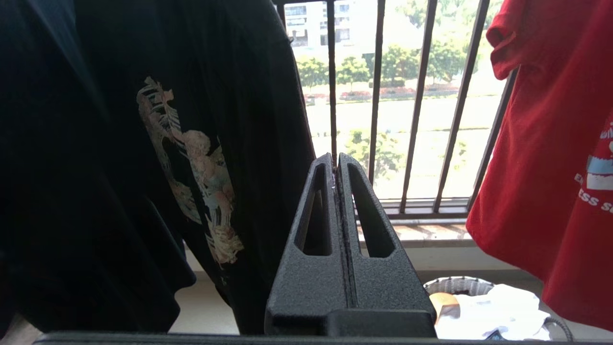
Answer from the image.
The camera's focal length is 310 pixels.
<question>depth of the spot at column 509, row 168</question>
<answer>Around 56.4 centimeters.</answer>
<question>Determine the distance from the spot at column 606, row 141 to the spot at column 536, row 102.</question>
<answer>Roughly 10.8 centimeters.</answer>
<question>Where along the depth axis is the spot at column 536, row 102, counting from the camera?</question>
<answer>49.9 centimeters, roughly.</answer>
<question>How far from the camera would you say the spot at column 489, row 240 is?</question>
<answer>Roughly 61.4 centimeters from the viewpoint.</answer>
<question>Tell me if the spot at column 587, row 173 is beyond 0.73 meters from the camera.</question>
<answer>No</answer>
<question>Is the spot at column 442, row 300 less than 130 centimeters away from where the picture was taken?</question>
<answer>Yes</answer>
